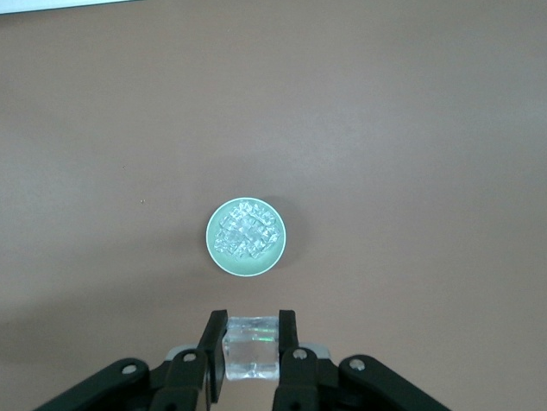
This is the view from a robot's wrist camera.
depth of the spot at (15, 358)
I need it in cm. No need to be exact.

I'd say 63 centimeters.

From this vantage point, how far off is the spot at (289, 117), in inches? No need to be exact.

Depth: 24 inches.

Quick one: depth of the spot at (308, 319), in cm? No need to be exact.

Close to 62 centimeters.

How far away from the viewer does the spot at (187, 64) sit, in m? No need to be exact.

Estimated at 0.59 meters.

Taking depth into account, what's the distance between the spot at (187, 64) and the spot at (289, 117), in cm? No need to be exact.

20 centimeters

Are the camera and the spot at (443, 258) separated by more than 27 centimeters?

Yes

